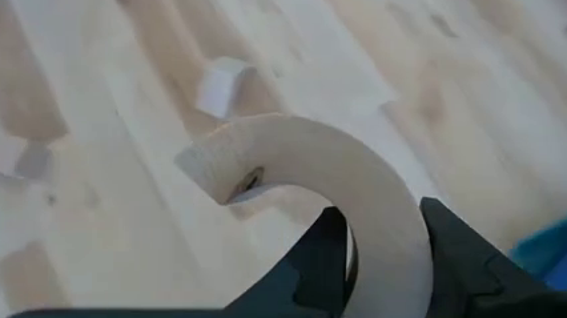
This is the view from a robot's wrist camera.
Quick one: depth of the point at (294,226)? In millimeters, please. 350
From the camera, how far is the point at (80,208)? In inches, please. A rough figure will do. 14
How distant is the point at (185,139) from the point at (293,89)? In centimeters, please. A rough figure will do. 10
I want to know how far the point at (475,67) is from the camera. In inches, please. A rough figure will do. 15
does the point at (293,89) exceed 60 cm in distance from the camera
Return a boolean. False
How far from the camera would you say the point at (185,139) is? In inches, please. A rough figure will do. 15
